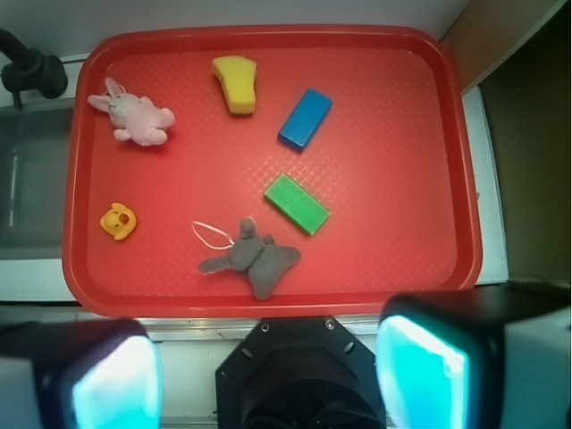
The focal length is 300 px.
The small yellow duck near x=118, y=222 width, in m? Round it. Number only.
0.03

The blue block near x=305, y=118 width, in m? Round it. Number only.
0.03

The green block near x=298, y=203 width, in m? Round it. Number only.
0.03

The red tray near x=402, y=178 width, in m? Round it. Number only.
0.41

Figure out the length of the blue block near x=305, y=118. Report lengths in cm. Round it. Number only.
6

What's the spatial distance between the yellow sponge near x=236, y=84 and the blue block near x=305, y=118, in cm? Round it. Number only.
8

